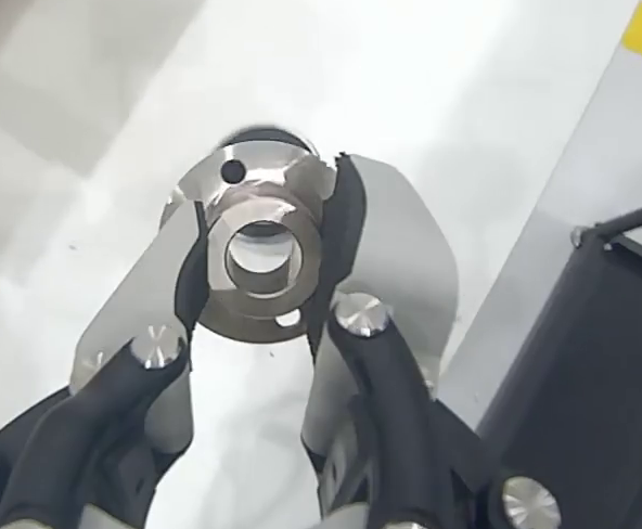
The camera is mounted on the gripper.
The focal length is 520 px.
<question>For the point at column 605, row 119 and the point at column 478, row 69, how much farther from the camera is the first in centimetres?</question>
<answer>66.3 centimetres</answer>
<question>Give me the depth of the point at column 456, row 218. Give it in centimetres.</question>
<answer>28.0 centimetres</answer>
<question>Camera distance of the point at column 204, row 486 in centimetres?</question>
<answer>27.0 centimetres</answer>
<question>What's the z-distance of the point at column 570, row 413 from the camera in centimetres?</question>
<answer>83.7 centimetres</answer>
